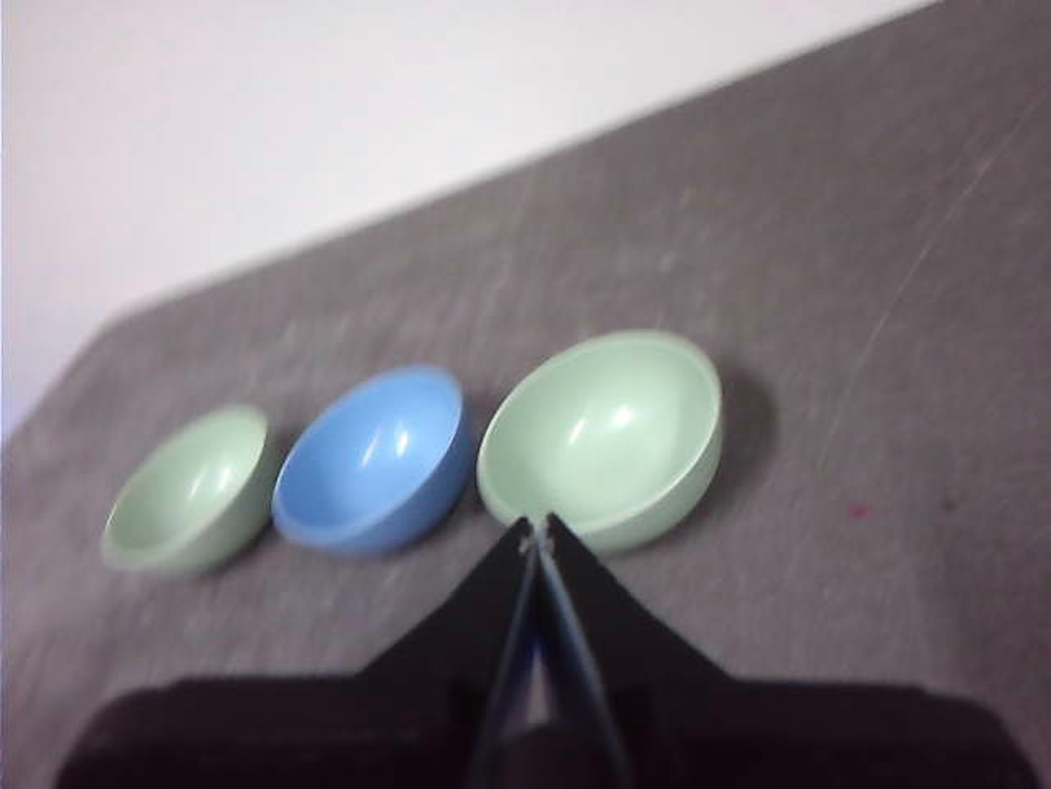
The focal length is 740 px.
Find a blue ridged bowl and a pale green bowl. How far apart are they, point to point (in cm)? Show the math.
Blue ridged bowl: at (373, 456), depth ≈ 52.2 cm
Pale green bowl: at (192, 487), depth ≈ 57.7 cm
Difference in the image plane ≈ 15.4 cm
Depth difference = 57.7 - 52.2 = 5.5 cm
Distance = √(difference in the image plane² + depth difference²) = √(15.4² + 5.5²) = 16.4 cm
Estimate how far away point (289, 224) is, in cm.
88.2
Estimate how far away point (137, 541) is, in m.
0.522
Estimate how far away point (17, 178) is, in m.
0.876
